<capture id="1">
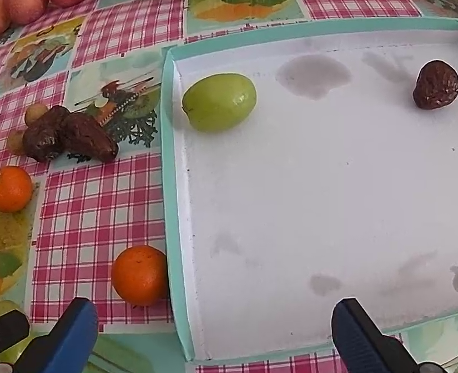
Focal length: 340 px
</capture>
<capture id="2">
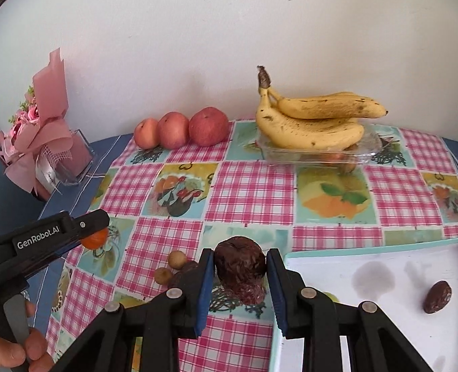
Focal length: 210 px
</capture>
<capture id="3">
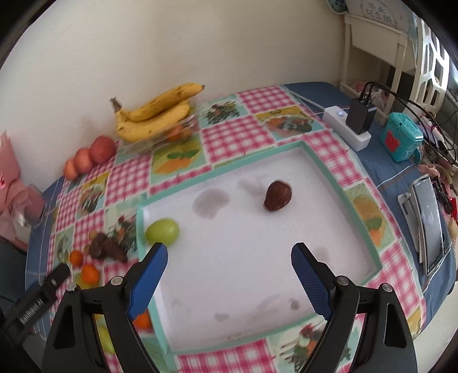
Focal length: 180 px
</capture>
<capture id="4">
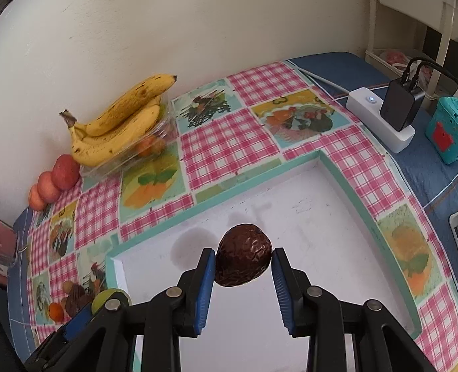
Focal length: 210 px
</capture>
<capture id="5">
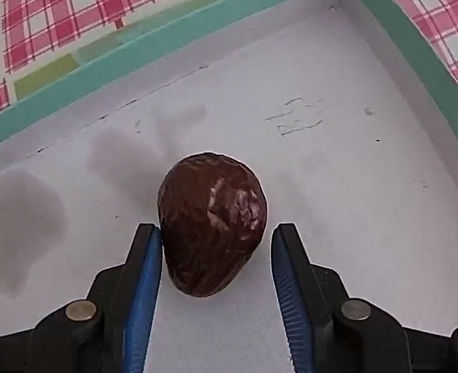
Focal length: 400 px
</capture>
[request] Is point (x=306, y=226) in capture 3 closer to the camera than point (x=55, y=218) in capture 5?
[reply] Nope
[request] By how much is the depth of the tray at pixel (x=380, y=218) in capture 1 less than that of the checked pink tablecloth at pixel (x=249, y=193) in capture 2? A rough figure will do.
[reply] 0.10 m
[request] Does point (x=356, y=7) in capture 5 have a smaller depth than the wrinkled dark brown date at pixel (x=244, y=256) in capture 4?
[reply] Nope
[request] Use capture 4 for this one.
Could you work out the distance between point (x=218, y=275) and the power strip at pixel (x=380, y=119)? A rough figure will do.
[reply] 0.28 m
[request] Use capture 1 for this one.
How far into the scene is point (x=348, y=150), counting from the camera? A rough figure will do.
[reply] 0.22 m
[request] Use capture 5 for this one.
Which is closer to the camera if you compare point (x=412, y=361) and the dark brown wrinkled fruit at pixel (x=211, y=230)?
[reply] Point (x=412, y=361)
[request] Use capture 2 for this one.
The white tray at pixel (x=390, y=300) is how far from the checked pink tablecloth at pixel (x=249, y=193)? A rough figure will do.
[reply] 0.24 m
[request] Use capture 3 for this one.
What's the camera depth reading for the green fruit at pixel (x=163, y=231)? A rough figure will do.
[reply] 0.22 m
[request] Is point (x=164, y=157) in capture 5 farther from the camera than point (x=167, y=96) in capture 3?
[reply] Nope
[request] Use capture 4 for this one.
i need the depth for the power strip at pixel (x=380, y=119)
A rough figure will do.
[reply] 0.21 m
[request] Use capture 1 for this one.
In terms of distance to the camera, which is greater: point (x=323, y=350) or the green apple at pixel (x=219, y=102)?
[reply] The green apple at pixel (x=219, y=102)
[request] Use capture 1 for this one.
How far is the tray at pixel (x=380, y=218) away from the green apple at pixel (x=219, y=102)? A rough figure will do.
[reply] 0.13 m
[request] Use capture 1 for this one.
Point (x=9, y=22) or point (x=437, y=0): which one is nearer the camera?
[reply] Point (x=437, y=0)
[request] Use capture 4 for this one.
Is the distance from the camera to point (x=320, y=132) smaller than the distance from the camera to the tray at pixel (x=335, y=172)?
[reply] Nope
